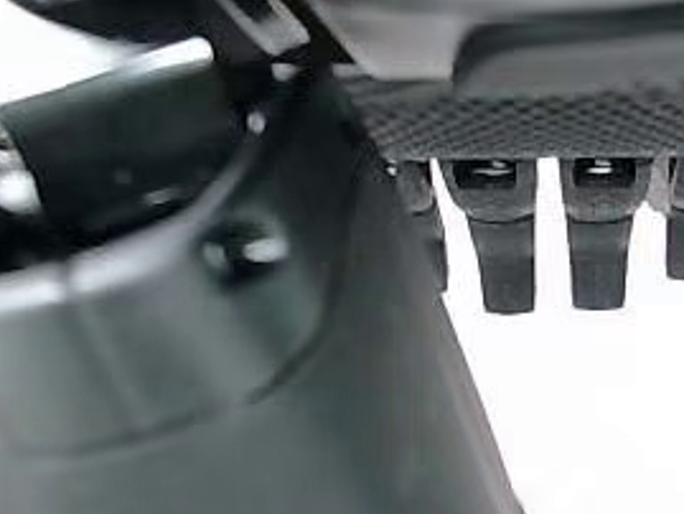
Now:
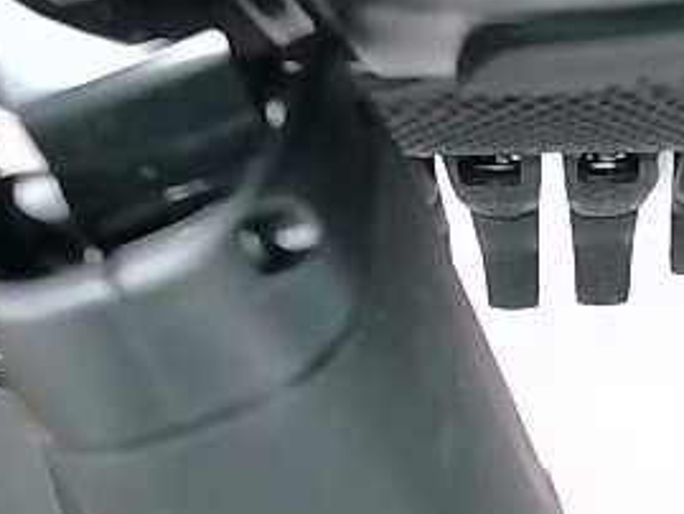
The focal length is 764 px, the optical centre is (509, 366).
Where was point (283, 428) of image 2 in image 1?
moved
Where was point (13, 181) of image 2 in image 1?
on the gripper
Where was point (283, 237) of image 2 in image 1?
moved
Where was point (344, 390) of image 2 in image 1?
moved
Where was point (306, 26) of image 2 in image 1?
on the gripper
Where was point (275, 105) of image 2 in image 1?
on the gripper
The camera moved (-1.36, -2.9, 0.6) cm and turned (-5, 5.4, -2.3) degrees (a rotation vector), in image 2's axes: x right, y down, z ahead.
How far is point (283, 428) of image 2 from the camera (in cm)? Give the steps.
In image 1: it moved, so can't triangulate
Depth: about 5.3 cm
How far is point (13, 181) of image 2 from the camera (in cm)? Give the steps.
In image 1: it moves with the camera, so can't triangulate
Depth: about 5.2 cm
